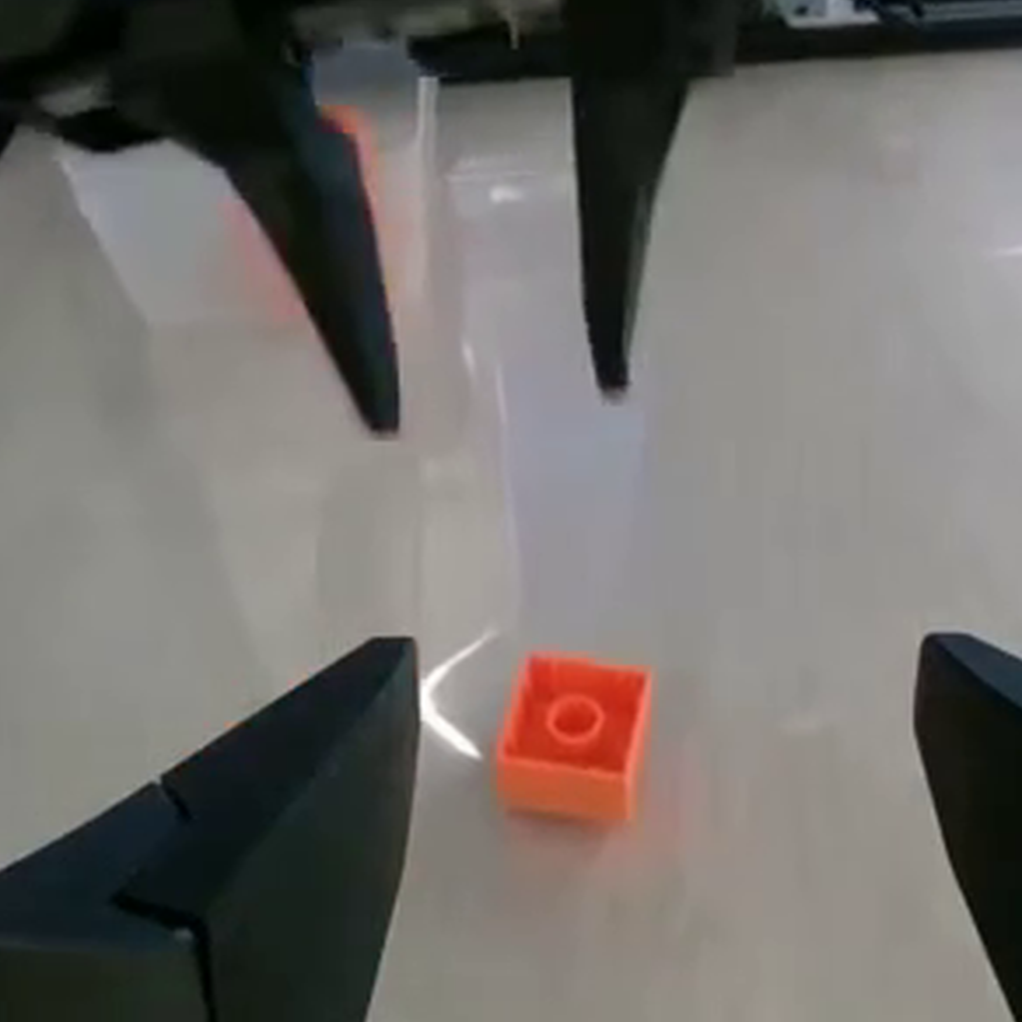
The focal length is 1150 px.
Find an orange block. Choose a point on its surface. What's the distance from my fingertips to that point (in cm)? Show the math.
Where the fingertips would meet: pixel (699, 695), depth ≈ 10.9 cm
Orange block: pixel (568, 768), depth ≈ 26.0 cm
Ahead = object depth - fingertip depth = 26.0 - 10.9 = 15.1 cm
Right of the fingertips ≈ -1.5 cm
Down from the fingertips ≈ 4.2 cm
Distance = √(ahead² + right² + down²) = √(15.1² + (-1.5)² + 4.2²) = 15.7 cm
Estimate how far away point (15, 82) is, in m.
0.21
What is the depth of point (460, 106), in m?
0.57
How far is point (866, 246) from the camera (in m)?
0.46
